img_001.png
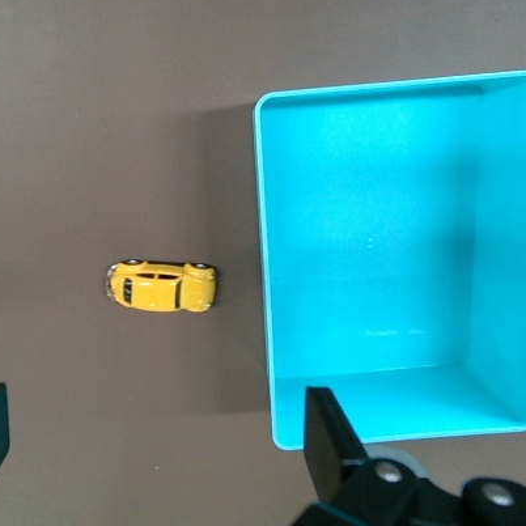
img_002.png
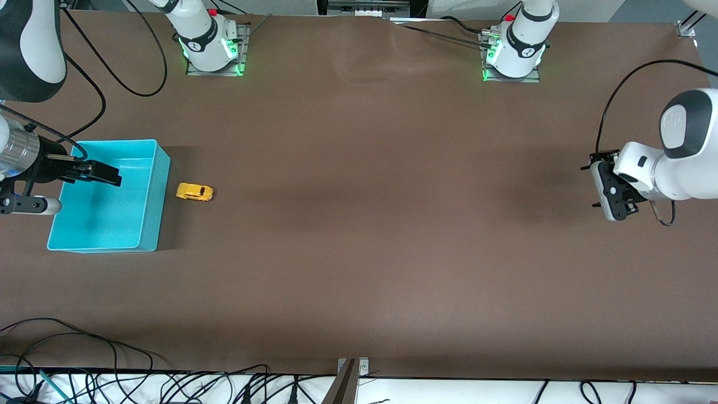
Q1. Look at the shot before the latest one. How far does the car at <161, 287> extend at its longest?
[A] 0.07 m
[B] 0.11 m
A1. [B]

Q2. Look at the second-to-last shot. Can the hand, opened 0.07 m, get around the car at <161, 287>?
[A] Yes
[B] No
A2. [A]

